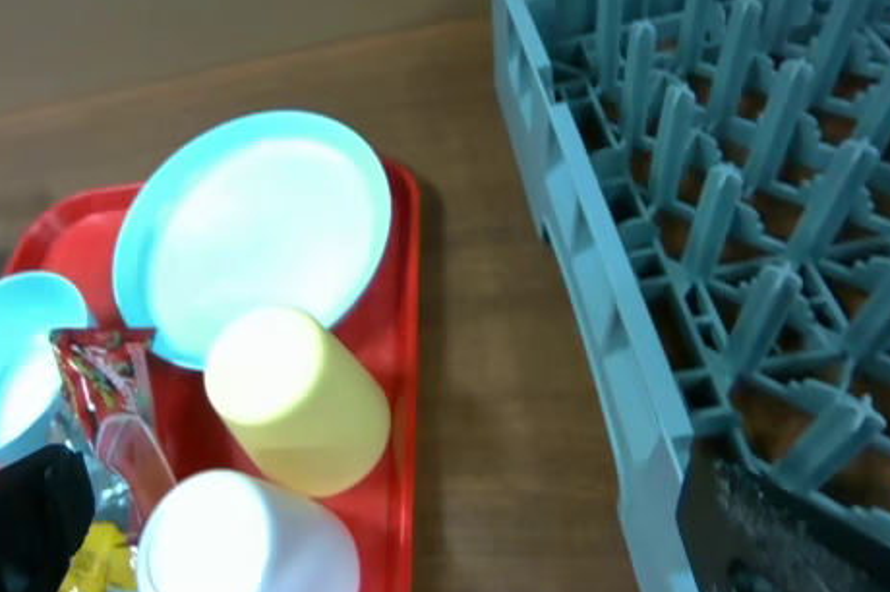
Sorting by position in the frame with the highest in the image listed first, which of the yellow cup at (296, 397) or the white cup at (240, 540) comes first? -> The yellow cup
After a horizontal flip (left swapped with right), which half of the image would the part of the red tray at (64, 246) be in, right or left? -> Right
